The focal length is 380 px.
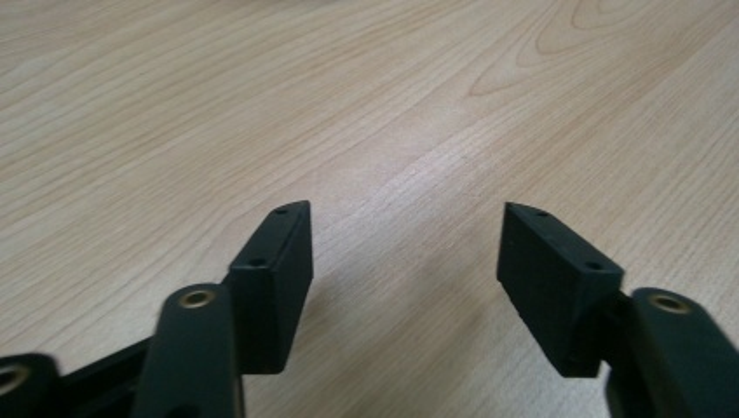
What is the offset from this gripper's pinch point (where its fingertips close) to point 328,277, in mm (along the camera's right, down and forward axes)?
(-22, 13, 2)

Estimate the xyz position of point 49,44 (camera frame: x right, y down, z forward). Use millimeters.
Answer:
(-138, -71, 162)

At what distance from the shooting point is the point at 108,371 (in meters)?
0.060

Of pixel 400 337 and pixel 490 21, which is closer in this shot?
pixel 400 337

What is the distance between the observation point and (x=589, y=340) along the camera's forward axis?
7.0 cm

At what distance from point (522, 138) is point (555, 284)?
87 millimetres

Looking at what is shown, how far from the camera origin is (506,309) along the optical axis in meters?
0.113

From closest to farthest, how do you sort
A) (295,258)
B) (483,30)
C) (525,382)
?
(295,258) < (525,382) < (483,30)

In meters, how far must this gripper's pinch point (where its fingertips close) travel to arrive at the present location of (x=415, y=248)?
0.011

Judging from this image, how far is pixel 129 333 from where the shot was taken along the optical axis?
0.105 meters

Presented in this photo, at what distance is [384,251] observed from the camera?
0.396 ft

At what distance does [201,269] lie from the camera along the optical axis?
0.115 metres

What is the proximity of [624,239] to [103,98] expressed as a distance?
20.0 cm

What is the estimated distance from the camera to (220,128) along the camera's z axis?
0.470 feet

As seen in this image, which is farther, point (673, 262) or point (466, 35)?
point (466, 35)

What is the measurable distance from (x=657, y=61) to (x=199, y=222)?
0.208 meters

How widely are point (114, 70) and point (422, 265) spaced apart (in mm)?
149

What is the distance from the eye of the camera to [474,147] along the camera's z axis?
0.144 m

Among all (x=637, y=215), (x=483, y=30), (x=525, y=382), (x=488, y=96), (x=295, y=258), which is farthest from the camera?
(x=483, y=30)

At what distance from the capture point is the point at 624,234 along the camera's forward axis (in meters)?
0.127

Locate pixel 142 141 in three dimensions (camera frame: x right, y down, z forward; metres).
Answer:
(-0.084, -0.025, 0.138)

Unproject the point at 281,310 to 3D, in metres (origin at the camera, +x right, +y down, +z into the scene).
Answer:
(-0.017, 0.019, 0.072)

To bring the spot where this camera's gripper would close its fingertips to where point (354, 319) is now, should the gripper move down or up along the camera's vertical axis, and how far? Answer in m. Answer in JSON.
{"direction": "down", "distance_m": 0.024}

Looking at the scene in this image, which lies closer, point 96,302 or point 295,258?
point 295,258

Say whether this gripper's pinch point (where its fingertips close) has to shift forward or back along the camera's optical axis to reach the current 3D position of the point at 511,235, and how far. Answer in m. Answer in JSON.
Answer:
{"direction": "back", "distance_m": 0.023}

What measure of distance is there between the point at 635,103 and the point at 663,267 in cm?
7.6
